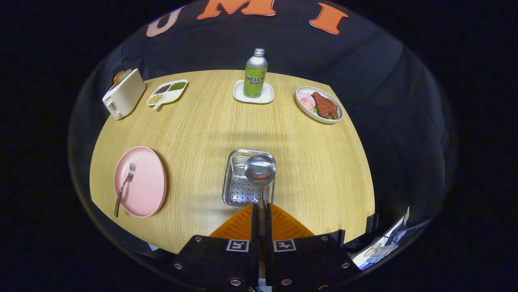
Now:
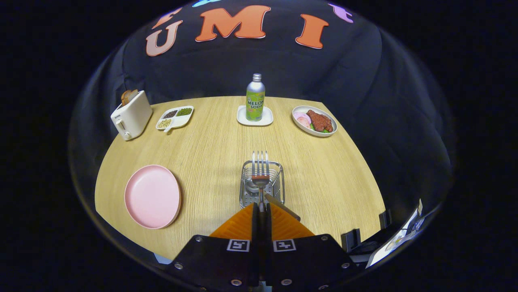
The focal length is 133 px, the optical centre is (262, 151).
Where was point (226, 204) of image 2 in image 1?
[213, 190]
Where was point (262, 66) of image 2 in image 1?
[267, 43]
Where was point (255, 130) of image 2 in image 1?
[251, 108]
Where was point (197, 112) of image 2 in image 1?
[191, 86]
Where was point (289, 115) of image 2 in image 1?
[292, 95]
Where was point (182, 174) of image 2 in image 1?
[169, 155]
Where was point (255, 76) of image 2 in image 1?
[258, 51]
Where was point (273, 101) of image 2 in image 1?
[276, 78]
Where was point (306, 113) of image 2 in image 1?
[311, 95]
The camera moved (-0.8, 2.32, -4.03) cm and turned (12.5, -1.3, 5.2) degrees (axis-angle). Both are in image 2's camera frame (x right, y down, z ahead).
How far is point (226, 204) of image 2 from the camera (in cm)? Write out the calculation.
In image 1: (213, 190)
Lens distortion: too large to triangulate
Depth by eye ≈ 27.5 cm
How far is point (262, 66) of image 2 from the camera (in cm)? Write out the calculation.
In image 1: (267, 43)
Lens distortion: too large to triangulate
Depth by eye ≈ 55.1 cm
